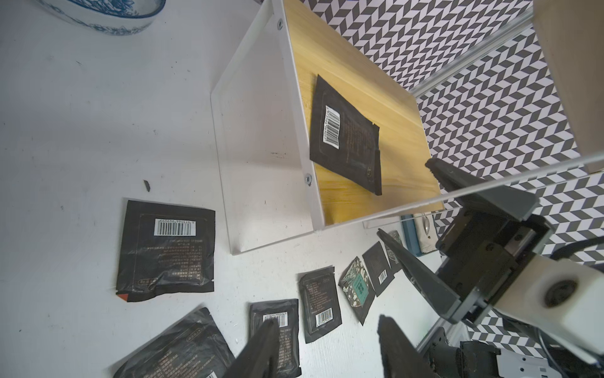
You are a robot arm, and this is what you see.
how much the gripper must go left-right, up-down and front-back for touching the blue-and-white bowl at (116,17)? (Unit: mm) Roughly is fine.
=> left 181; up 140; forward 179
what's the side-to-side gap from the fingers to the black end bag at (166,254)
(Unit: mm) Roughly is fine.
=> left 156
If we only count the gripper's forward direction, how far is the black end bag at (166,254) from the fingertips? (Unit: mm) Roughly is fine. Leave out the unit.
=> 110
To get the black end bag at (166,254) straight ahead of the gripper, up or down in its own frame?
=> down
